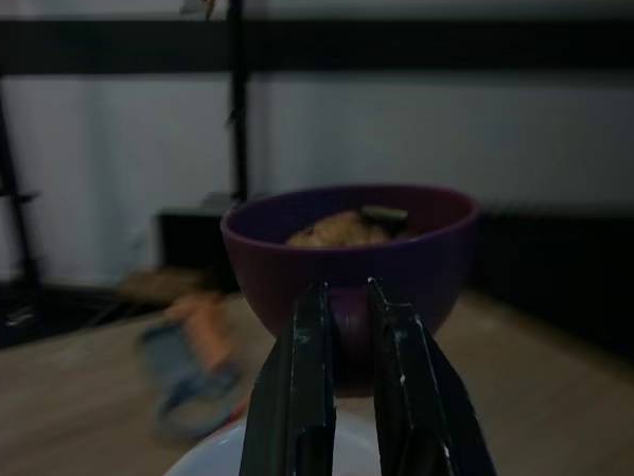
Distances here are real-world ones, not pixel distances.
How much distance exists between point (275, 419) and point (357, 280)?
0.06m

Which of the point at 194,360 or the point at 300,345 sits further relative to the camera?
the point at 194,360

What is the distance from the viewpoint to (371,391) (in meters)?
0.10

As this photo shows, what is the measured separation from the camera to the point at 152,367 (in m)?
0.42

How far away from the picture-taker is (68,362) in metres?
0.45

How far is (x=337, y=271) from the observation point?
0.12 metres

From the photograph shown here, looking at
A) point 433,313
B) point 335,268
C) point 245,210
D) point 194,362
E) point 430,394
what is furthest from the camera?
point 194,362

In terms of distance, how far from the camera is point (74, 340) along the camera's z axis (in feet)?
1.61

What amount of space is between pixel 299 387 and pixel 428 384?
0.068 feet

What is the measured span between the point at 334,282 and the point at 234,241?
4.0 centimetres

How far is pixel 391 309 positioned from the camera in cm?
8.4

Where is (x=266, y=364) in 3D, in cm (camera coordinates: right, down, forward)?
(-0.9, 2.3, 7.8)

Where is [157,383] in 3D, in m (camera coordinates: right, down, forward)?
(-0.154, 0.141, 0.407)

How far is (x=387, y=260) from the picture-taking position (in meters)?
0.12

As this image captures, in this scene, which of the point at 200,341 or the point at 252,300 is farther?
the point at 200,341

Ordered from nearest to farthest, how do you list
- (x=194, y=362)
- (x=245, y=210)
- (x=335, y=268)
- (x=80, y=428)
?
1. (x=335, y=268)
2. (x=245, y=210)
3. (x=80, y=428)
4. (x=194, y=362)

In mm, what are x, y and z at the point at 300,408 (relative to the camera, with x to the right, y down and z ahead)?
(-2, 26, 64)

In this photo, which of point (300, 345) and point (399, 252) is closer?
point (300, 345)

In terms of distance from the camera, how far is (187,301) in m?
0.49

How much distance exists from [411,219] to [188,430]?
0.27m

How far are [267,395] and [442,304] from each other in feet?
0.29

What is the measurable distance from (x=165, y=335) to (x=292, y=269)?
368 millimetres

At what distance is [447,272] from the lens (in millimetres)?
138
